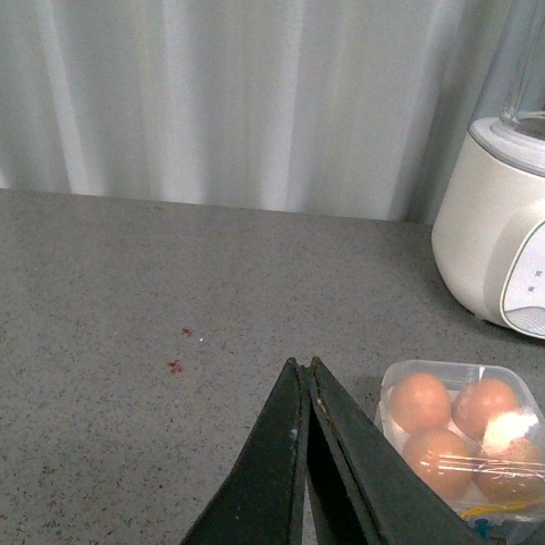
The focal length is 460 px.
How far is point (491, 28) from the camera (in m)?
0.531
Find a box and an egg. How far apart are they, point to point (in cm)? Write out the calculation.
Box: pixel (479, 443), depth ≈ 28.1 cm
Egg: pixel (419, 397), depth ≈ 30.8 cm
Difference in the image plane ≈ 3.6 cm
Depth difference = 30.8 - 28.1 = 2.7 cm
Straight-line distance = √(difference in the image plane² + depth difference²) = √(3.6² + 2.7²) = 4.5 cm
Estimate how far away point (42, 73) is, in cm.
60.7
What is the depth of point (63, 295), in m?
0.470
